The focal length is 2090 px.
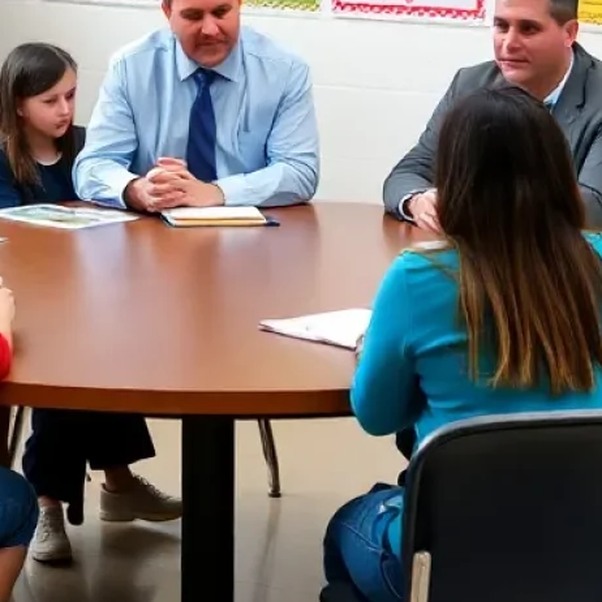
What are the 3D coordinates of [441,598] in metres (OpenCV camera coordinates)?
(0.19, 0.40, 2.83)

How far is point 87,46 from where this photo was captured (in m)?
6.74

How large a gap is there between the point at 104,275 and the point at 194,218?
602 mm

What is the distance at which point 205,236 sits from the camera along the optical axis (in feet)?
13.8

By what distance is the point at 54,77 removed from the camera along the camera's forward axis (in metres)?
4.54

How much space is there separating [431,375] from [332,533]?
382 mm

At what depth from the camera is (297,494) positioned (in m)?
5.09

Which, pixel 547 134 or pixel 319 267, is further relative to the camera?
pixel 319 267

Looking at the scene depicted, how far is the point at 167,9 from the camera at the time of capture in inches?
184

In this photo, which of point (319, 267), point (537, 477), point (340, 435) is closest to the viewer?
point (537, 477)

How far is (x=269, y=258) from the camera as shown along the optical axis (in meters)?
3.97

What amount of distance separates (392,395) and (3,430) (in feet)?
5.35

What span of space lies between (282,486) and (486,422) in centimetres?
250

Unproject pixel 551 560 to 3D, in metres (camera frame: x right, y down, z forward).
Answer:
(0.33, 0.35, 2.83)

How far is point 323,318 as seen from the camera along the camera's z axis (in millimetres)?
3445

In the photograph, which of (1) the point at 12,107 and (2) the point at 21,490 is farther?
(1) the point at 12,107

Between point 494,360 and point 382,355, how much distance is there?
15 centimetres

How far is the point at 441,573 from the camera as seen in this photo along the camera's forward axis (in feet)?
9.21

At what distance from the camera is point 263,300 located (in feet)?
11.9

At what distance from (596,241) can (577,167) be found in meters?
1.37

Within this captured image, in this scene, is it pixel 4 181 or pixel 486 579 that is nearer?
pixel 486 579

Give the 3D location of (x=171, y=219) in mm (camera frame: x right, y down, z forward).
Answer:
(-270, -169, 4345)

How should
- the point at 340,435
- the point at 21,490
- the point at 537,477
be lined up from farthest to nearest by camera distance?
1. the point at 340,435
2. the point at 21,490
3. the point at 537,477
